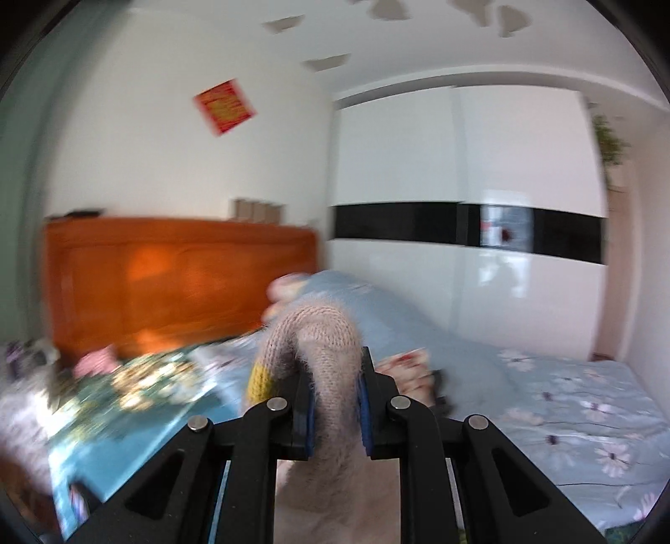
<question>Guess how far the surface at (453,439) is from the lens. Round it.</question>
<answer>6 cm</answer>
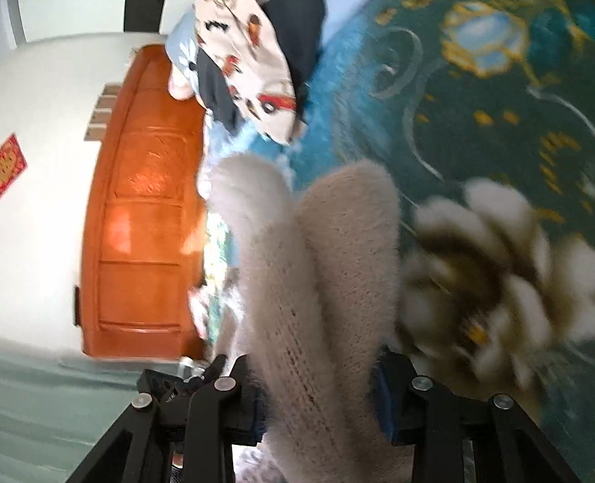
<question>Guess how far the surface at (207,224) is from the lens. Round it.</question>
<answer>117 cm</answer>
